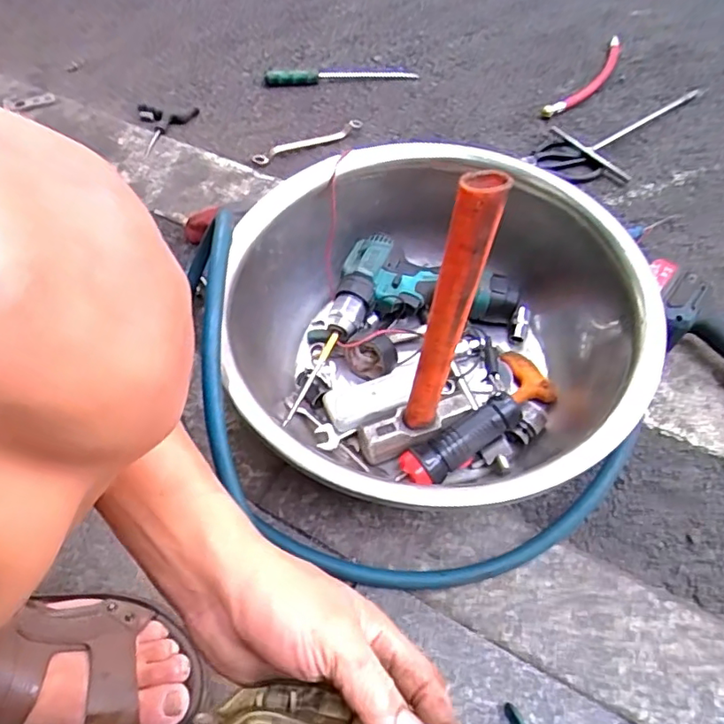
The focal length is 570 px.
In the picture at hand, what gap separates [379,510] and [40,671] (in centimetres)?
30.1

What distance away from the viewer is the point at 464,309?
0.421m

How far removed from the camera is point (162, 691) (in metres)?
0.433

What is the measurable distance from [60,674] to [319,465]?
0.236 meters

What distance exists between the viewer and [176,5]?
116.2 cm

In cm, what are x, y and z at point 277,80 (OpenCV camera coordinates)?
(-14.5, -48.4, 97.4)

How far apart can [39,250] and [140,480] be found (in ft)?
0.638

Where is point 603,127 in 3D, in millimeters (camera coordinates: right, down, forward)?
(379, -370, 891)

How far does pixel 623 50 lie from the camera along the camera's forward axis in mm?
1029

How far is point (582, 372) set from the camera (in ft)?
2.104

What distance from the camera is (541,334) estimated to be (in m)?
0.685

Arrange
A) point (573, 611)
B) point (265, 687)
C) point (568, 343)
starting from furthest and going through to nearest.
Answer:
point (568, 343) → point (573, 611) → point (265, 687)

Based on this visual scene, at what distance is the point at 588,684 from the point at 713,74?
104.4 centimetres

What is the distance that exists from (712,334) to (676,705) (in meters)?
0.374

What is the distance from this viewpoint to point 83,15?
110.5 cm

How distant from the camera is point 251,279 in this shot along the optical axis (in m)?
0.605

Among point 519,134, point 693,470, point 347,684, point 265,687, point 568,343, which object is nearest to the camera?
point 347,684

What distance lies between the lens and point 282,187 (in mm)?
614

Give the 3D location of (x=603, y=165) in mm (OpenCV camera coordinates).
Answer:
(360, -292, 845)

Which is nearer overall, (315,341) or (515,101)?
(315,341)

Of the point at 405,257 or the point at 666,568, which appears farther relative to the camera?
the point at 405,257

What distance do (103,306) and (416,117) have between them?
2.950 ft

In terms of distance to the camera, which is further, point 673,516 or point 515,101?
point 515,101
